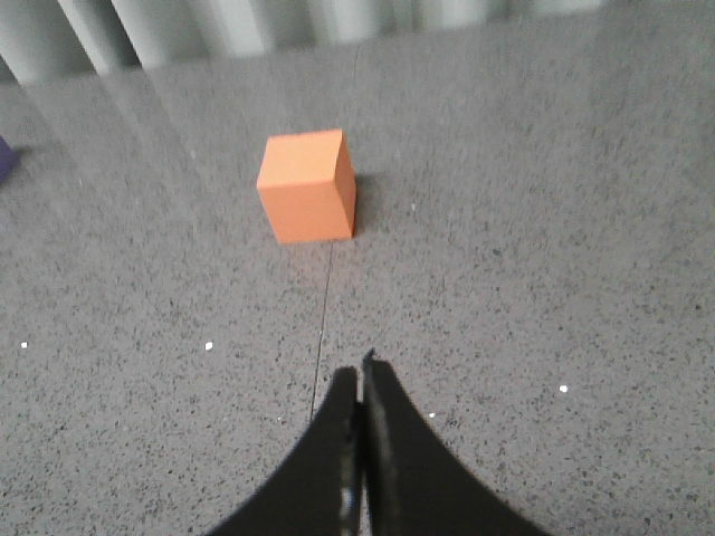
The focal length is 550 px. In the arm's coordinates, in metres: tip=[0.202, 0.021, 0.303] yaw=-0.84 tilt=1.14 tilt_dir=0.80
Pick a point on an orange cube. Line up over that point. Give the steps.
Orange cube: pixel (307, 185)
Spot straight below the gripper: below the picture
Offset right in the picture ≈ -0.058 m
Offset up in the picture ≈ 0.251 m
Picture right, in the arm's axes = (cos(yaw), sin(yaw)) = (cos(-0.84), sin(-0.84)) = (0.667, -0.745)
Picture up, in the arm's axes = (-sin(yaw), cos(yaw)) = (0.745, 0.667)
Move = offset right · picture right + offset up · picture up = -0.058 · (0.667, -0.745) + 0.251 · (0.745, 0.667) = (0.148, 0.211) m
New position = tip + move = (0.202, 0.021) + (0.148, 0.211) = (0.350, 0.232) m
Length of the move = √(0.148² + 0.211²) = 0.258 m
Lined up to begin with (within 0.02 m)? 0.258 ≥ 0.02, so no
